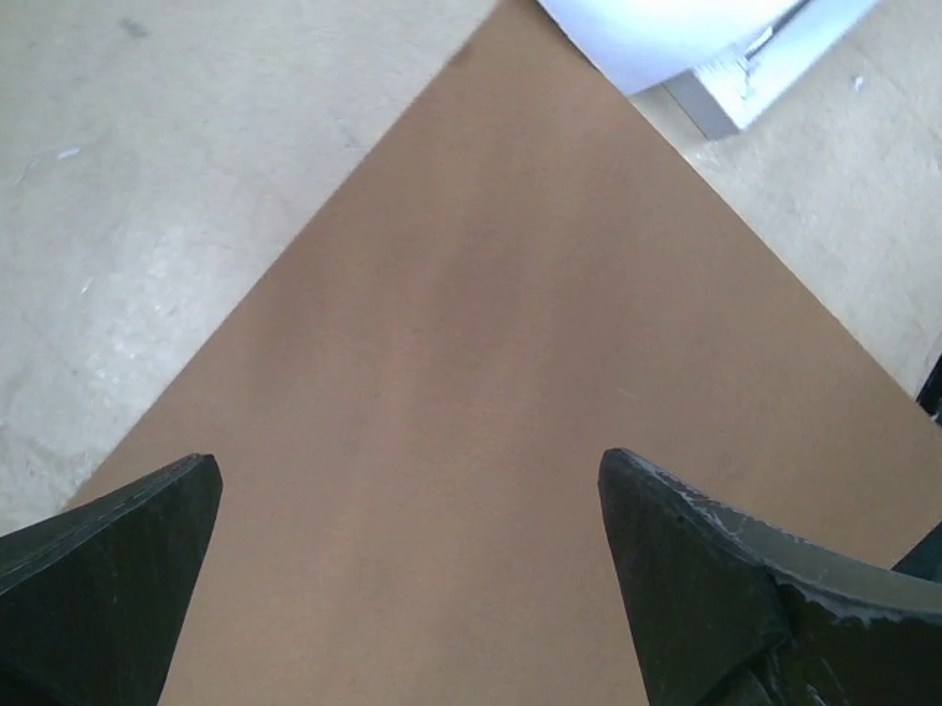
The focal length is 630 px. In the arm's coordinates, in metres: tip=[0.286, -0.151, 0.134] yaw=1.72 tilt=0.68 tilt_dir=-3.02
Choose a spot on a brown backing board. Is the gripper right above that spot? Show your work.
Brown backing board: at (526, 309)
Going straight down, the gripper lands at: (414, 374)
Error right in the picture ≈ 0.047 m
Error up in the picture ≈ 0.027 m
Picture right, in the arm's axes = (cos(yaw), sin(yaw)) = (cos(1.72), sin(1.72)) = (-0.149, 0.989)
Picture up, in the arm's axes = (-sin(yaw), cos(yaw)) = (-0.989, -0.149)
Move = error right × picture right + error up × picture up = 0.047 × (-0.149, 0.989) + 0.027 × (-0.989, -0.149) = (-0.034, 0.042) m
Target = tip + move = (0.286, -0.151) + (-0.034, 0.042) = (0.252, -0.109) m
Length of the move = √((-0.034)² + 0.042²) = 0.054 m
Lined up (within 0.02 m)? 0.054 ≥ 0.02, so no
